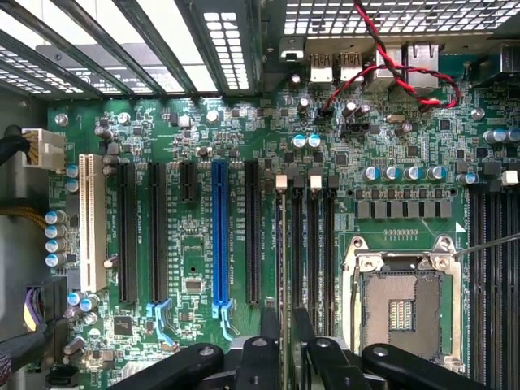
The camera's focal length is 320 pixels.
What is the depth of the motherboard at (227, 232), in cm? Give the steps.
Actual size ≈ 29.4 cm
Endpoints: (47, 245), (507, 212)
Apparent size = sqrt((507 - 47)^2 + (245 - 212)^2) = 461 px
Depth = focal length * actual size / apparent size = 320 * 29.4 / 461 = 20.4 cm
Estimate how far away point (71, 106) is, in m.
0.21
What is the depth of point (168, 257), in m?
0.21
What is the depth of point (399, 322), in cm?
20.5
